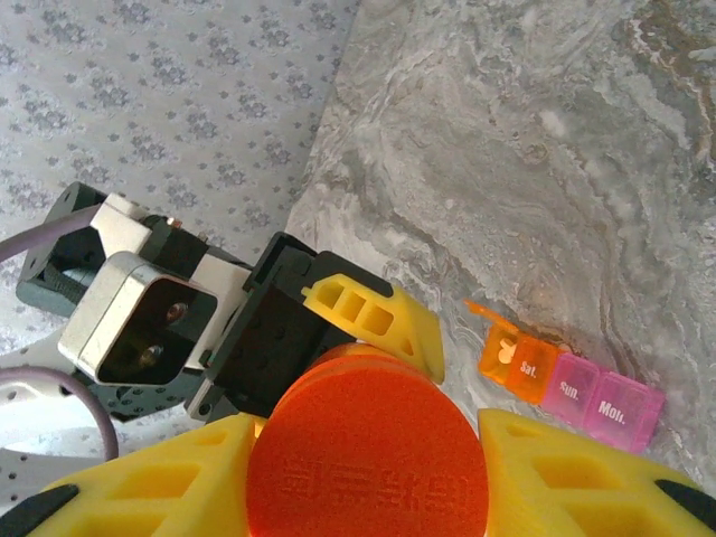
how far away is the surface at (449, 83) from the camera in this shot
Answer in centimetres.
45 cm.
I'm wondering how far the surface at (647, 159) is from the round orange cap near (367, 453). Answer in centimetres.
roughly 28 cm
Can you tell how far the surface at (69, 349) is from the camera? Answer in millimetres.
144 mm from the camera.
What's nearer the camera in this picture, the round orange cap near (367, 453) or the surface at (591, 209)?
The round orange cap near (367, 453) sits closer.
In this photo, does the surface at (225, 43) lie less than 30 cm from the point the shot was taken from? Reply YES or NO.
NO
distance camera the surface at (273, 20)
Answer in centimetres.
The surface at (273, 20) sits about 68 cm away.
